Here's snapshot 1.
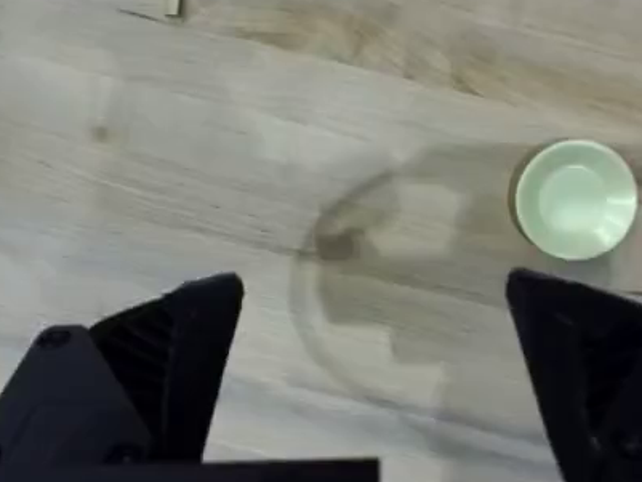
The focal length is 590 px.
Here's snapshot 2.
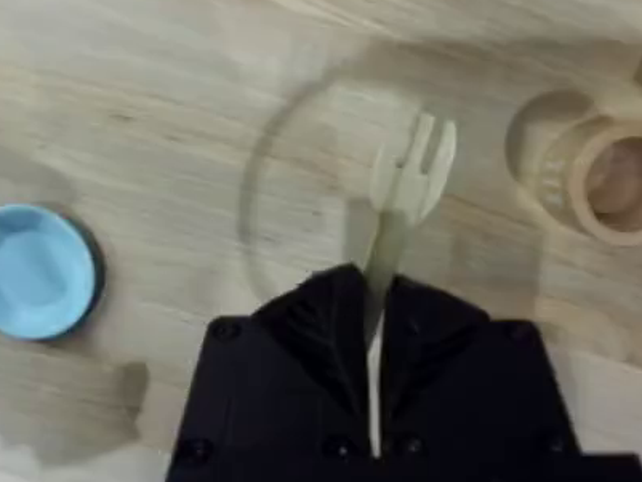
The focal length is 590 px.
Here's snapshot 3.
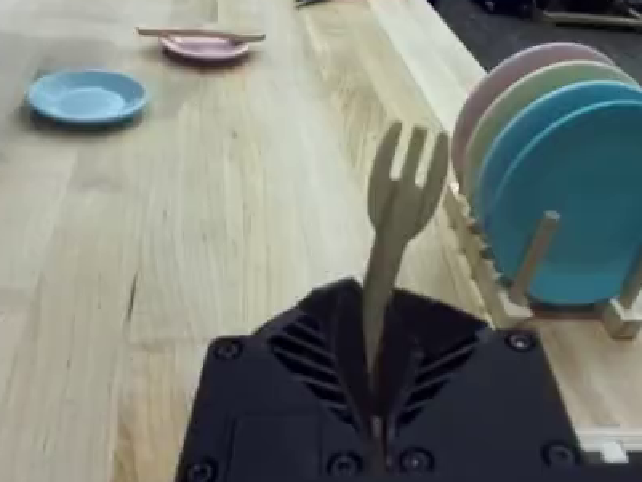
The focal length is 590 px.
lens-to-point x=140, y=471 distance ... 23 centimetres
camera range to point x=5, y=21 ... 53 centimetres
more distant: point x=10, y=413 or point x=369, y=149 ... Point x=369, y=149
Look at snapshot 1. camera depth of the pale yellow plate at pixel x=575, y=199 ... 38 centimetres
